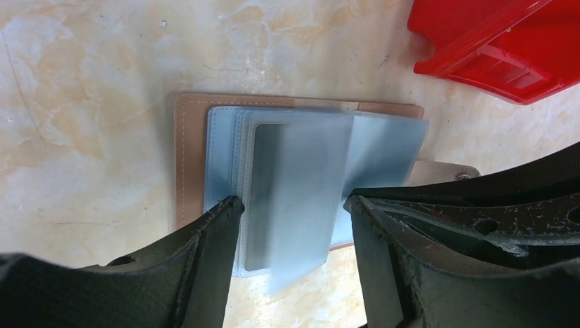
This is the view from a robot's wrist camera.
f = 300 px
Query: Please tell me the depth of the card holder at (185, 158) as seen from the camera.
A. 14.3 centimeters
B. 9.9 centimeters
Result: A
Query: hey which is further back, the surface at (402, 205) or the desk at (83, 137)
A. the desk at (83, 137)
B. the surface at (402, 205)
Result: B
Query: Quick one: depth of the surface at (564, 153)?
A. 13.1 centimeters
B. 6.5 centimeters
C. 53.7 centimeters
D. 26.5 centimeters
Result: A
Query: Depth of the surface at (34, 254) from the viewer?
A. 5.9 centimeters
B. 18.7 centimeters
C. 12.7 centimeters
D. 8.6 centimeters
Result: C
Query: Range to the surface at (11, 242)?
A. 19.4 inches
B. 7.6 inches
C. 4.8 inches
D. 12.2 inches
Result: C
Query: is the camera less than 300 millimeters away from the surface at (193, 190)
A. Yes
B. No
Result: A
